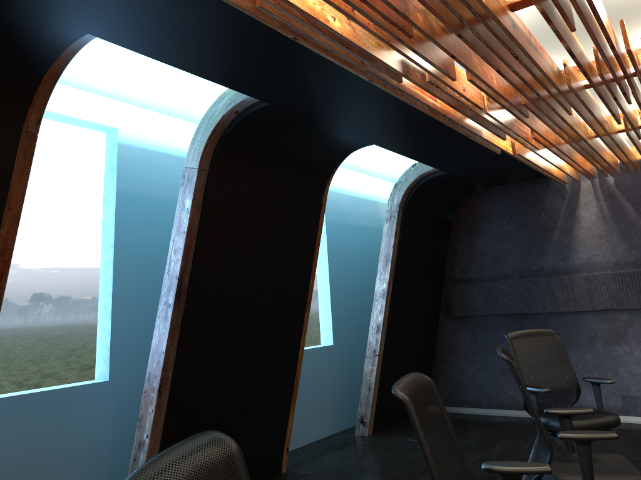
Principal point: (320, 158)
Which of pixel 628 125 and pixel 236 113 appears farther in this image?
pixel 628 125

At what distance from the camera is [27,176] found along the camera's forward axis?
3272mm

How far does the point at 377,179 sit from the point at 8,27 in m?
6.86

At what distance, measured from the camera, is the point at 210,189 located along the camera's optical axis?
4378 mm

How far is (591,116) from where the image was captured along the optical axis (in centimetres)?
486

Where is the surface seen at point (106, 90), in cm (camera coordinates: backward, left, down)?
(-500, 195, -61)

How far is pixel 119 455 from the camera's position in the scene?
455 centimetres

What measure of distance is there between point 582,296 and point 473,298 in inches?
56.4

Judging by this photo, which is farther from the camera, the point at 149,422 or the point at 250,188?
the point at 250,188

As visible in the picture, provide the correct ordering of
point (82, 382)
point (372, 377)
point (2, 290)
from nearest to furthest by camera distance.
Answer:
point (2, 290) → point (82, 382) → point (372, 377)

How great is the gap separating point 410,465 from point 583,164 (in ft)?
12.5

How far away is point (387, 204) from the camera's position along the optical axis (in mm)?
7020

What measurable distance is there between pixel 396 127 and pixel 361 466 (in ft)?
11.0

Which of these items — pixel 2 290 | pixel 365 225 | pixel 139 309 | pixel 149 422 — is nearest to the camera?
pixel 2 290

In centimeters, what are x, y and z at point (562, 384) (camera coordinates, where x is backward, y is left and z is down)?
(-476, -210, 196)

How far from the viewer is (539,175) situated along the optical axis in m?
7.32

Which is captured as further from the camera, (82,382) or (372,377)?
(372,377)

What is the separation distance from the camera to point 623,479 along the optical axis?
287 centimetres

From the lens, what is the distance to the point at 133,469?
162 inches

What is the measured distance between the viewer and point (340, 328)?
7.42 metres

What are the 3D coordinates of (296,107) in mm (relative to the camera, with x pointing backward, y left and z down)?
(-4232, 186, -386)

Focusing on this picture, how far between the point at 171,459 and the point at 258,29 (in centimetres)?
224

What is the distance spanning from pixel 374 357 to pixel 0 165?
501 centimetres
